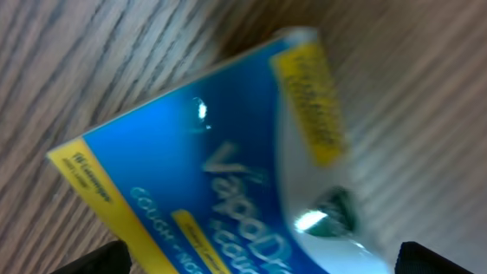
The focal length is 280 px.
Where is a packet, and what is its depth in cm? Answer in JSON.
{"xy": [208, 174], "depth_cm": 8.3}
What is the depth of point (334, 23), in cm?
9.6
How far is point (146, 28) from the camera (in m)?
0.091
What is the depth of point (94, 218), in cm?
11.9
